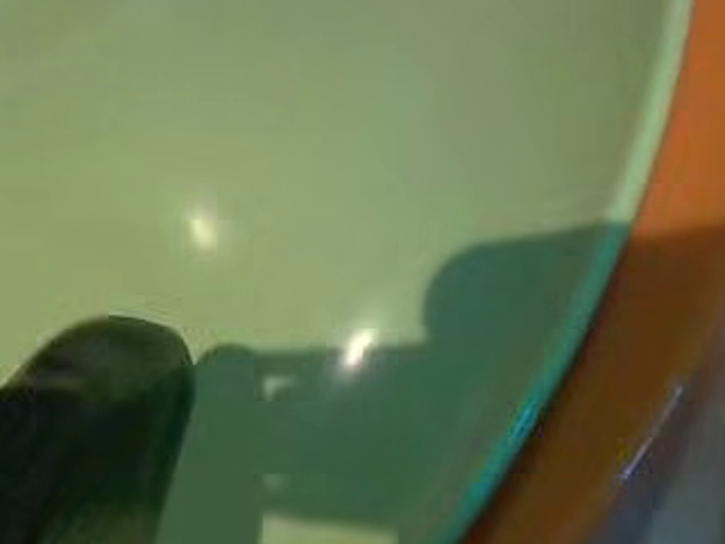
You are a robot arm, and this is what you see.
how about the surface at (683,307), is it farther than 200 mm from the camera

no

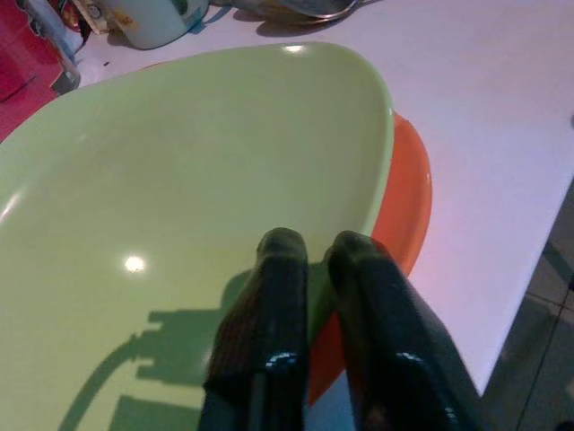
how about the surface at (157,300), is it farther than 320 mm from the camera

no

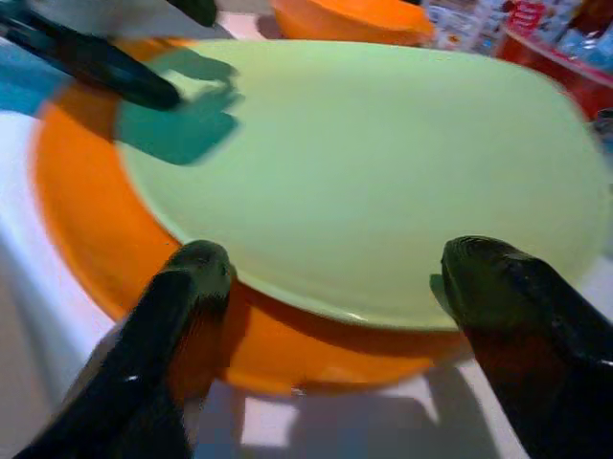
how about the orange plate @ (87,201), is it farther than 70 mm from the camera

yes

